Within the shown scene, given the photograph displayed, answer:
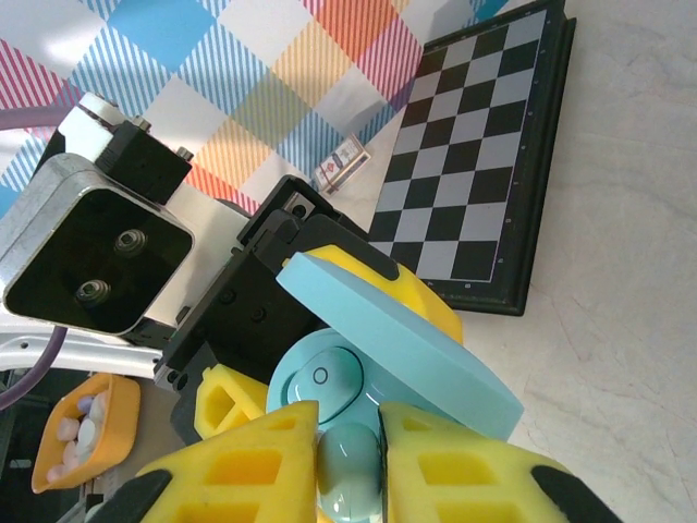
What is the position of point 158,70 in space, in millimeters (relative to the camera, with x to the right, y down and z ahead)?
(-233, -243, 535)

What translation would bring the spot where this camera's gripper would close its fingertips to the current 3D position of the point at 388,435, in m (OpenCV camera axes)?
(0.006, -0.005, -0.018)

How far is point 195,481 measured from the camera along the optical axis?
61 millimetres

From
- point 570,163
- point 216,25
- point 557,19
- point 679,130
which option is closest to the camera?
point 679,130

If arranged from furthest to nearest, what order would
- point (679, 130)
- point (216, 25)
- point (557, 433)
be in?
1. point (216, 25)
2. point (679, 130)
3. point (557, 433)

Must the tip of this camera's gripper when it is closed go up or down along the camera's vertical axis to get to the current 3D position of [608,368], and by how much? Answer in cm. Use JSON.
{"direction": "down", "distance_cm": 4.7}

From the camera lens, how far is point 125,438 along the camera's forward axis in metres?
0.701

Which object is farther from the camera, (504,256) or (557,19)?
(557,19)

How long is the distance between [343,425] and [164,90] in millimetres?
578

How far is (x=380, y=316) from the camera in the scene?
86mm

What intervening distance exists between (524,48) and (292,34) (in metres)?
0.290

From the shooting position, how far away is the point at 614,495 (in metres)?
0.296

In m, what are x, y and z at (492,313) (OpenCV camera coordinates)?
(0.142, 0.048, 0.405)

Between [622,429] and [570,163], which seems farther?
[570,163]

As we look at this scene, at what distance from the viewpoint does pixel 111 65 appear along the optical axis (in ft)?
1.692

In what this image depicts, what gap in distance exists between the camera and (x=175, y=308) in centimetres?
16.7

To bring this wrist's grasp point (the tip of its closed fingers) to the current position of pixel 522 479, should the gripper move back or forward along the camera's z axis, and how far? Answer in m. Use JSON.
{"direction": "back", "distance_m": 0.033}

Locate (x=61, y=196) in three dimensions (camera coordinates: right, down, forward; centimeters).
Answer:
(-7.0, -1.7, 10.6)

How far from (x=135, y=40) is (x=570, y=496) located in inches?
23.91

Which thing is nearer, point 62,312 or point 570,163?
point 62,312

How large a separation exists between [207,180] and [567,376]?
544 millimetres

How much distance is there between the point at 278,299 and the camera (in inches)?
6.45

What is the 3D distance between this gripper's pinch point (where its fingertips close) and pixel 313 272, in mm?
34

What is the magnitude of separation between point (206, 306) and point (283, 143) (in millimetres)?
544

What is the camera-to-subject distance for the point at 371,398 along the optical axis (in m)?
0.107

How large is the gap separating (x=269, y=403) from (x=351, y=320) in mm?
45

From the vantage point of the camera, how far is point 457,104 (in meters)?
0.492
